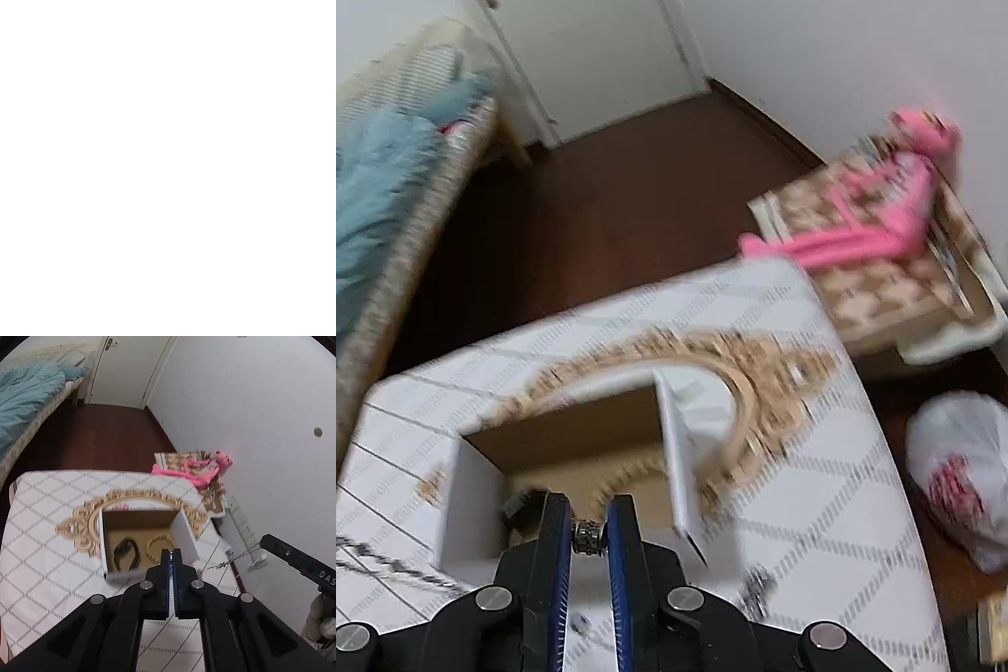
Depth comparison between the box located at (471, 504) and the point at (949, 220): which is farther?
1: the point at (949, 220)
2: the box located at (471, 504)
1
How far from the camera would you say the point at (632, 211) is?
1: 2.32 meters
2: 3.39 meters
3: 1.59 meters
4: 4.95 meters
3
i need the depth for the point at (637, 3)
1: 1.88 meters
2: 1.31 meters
1
